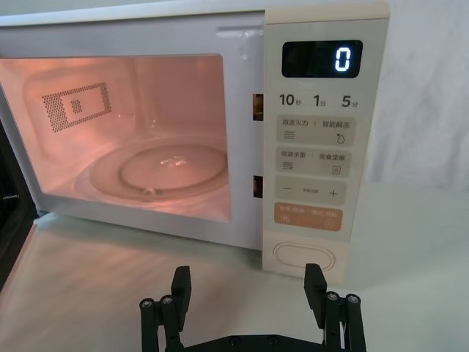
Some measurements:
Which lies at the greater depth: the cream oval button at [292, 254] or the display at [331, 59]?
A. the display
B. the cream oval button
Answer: B
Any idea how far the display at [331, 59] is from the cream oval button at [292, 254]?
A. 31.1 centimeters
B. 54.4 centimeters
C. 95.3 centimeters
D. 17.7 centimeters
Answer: D
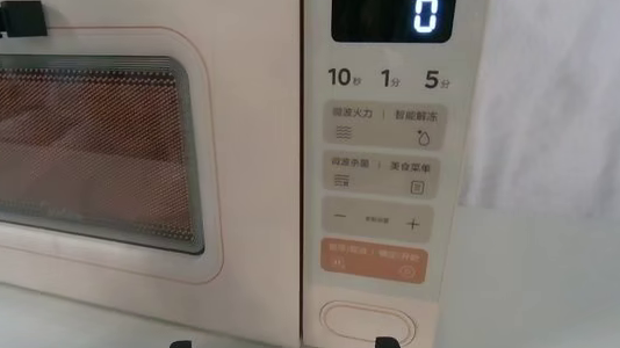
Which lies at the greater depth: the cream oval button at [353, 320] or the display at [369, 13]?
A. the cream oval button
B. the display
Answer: A
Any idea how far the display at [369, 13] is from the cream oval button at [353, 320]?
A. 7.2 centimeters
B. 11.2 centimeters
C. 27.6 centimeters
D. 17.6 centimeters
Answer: D
